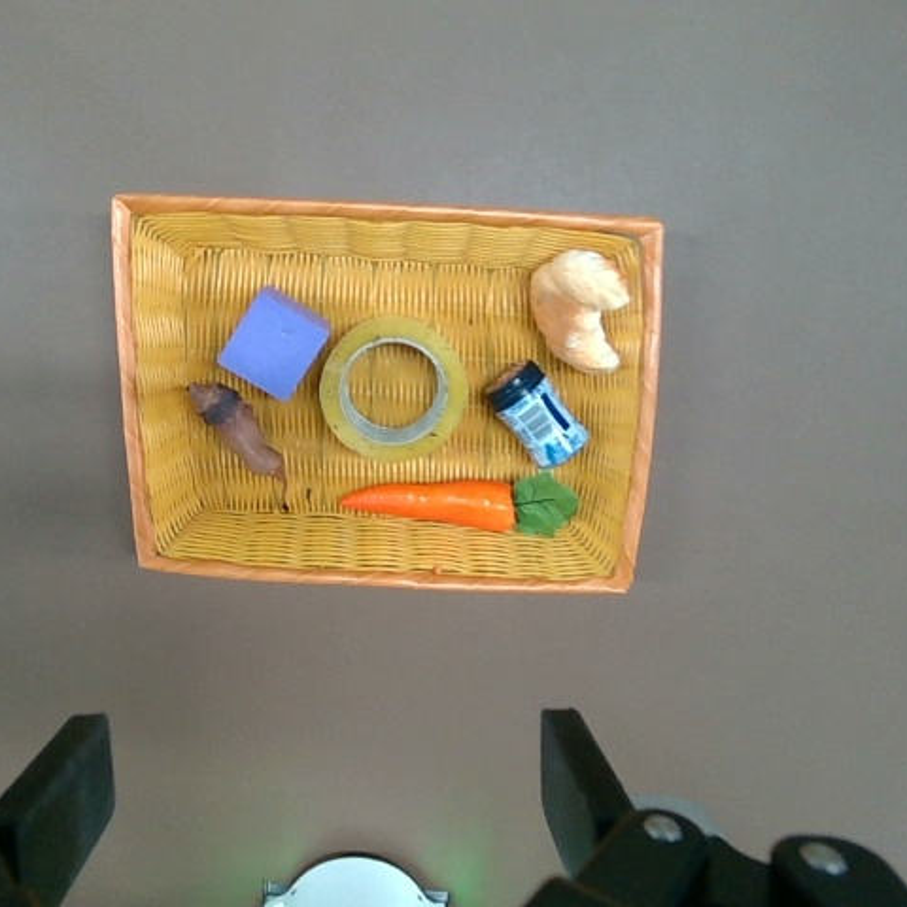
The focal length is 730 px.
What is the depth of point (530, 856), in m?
0.70
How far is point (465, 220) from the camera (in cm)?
51.3
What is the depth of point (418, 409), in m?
0.60
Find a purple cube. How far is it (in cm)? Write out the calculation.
Position in the image: (278, 341)
Opposite edges: (252, 382), (300, 302)
Apparent size = √((300 - 252)² + (382 - 302)²) = 93 px
Actual size ≈ 6.8 cm
Depth = focal length × actual size / apparent size = 730 × 6.8 / 93 = 53.4 cm
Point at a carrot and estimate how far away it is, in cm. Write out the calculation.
Position in the image: (475, 501)
Opposite edges: (371, 487), (515, 509)
Apparent size = √((515 - 371)² + (509 - 487)²) = 146 px
Actual size ≈ 12.0 cm
Depth = focal length × actual size / apparent size = 730 × 12.0 / 146 = 60.0 cm
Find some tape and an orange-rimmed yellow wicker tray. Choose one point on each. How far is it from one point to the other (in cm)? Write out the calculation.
Tape: at (382, 443), depth ≈ 59.7 cm
Orange-rimmed yellow wicker tray: at (450, 269), depth ≈ 57.2 cm
Gap across the image ≈ 14.6 cm
Depth gap = 59.7 - 57.2 = 2.5 cm
Distance = √(gap across the image² + depth gap²) = √(14.6² + 2.5²) = 14.8 cm
